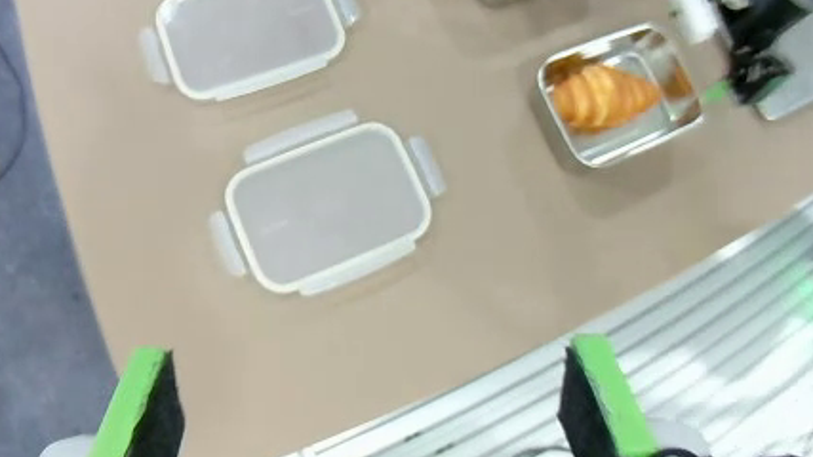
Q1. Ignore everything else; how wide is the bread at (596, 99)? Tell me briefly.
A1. About 7.3 cm.

